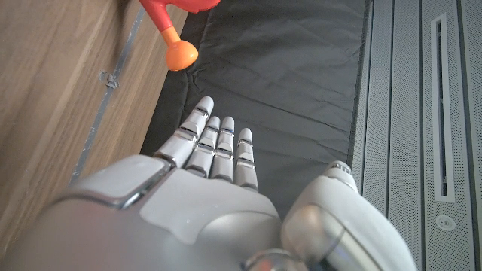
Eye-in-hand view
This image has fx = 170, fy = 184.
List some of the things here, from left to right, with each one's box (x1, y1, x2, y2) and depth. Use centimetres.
red and orange toy: [139, 0, 220, 71], 26.8 cm
black fabric sheet: [142, 0, 365, 218], 73.2 cm

